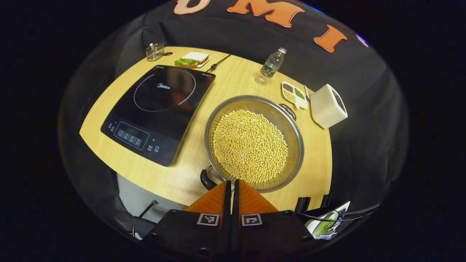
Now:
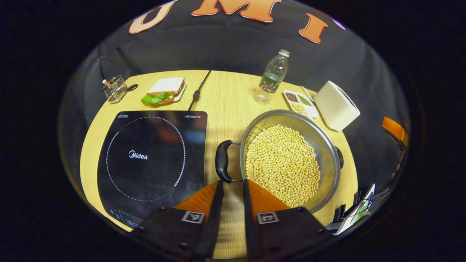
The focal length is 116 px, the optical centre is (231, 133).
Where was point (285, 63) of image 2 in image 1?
[282, 57]
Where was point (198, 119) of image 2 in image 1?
[209, 78]
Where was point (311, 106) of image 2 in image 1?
[303, 99]
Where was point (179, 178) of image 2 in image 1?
[184, 101]
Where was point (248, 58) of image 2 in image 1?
[263, 52]
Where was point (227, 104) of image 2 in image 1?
[233, 77]
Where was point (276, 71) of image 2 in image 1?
[273, 61]
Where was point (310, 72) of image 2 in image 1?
[314, 75]
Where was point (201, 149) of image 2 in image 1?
[204, 90]
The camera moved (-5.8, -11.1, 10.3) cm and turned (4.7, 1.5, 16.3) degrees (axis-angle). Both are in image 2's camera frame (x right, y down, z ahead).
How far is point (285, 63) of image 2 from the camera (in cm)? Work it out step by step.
Match in image 1: (282, 57)
Lens distortion: too large to triangulate
Estimated depth ≈ 22.7 cm
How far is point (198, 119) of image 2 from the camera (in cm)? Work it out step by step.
Match in image 1: (209, 78)
Lens distortion: too large to triangulate
Estimated depth ≈ 23.1 cm
